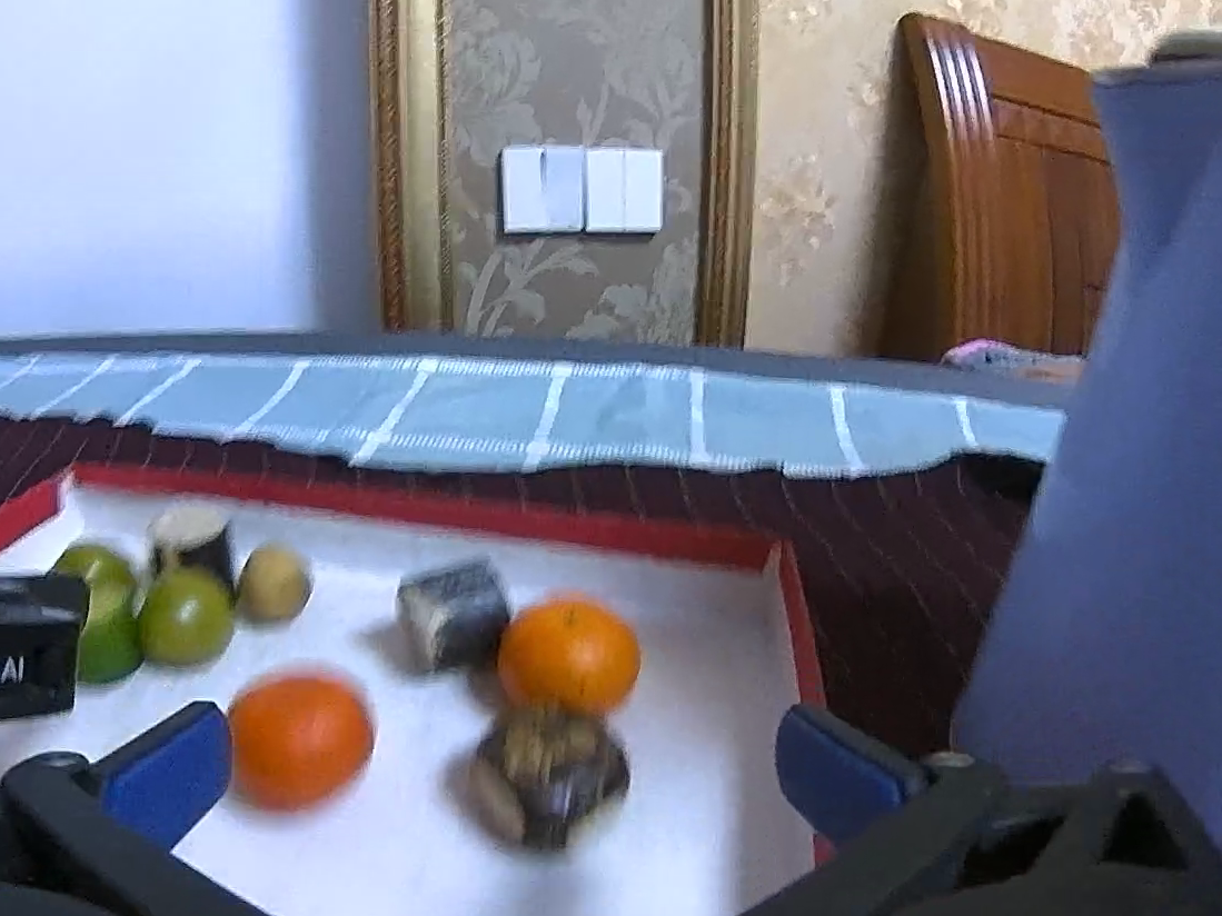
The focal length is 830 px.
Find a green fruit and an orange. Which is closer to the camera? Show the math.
Green fruit: pixel (187, 611), depth: about 26.6 cm
Orange: pixel (570, 653), depth: about 23.9 cm
Depths: 23.9 < 26.6
Closer to the camera: orange
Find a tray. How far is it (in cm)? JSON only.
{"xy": [706, 838], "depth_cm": 21.1}
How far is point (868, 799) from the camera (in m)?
0.091
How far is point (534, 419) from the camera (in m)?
0.490
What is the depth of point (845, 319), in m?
0.986
